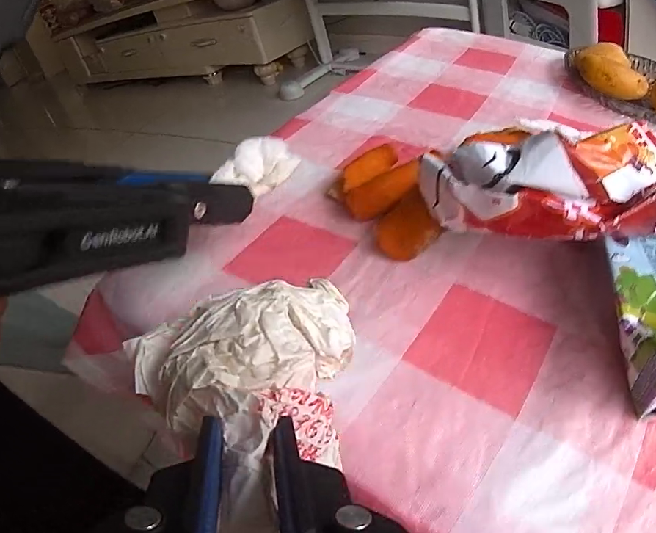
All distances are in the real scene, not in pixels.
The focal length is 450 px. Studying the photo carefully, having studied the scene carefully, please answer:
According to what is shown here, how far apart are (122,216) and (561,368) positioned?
0.174 metres

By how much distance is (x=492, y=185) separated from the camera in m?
0.179

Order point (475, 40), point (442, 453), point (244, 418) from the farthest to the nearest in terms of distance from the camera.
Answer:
point (475, 40) → point (442, 453) → point (244, 418)

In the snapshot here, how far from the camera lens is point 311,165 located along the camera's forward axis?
304mm

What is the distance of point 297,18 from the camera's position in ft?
4.857

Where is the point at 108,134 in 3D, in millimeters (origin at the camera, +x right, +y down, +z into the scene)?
(-850, -553, 1603)

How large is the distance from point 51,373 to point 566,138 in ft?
1.642

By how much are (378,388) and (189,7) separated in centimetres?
181.7

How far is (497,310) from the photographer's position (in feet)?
0.650

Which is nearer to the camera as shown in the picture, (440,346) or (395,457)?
(395,457)

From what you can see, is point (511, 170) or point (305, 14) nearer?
point (511, 170)

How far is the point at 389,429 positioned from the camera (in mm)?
163

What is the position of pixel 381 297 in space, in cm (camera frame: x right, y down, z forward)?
(2.6, 1.4, 21.2)

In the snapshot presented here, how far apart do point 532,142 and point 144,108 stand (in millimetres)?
1869

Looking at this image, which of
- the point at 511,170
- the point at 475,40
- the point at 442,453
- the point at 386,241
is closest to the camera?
the point at 442,453

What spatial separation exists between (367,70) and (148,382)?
1.234 feet

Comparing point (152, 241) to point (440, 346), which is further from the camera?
point (440, 346)

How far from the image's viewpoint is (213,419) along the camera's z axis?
4.05 inches

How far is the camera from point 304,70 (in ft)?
5.255

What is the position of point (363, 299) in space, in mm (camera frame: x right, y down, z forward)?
(17, 15, 213)

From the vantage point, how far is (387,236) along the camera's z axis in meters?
0.228

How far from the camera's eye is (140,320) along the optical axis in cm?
22.5

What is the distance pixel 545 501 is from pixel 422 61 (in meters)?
0.404
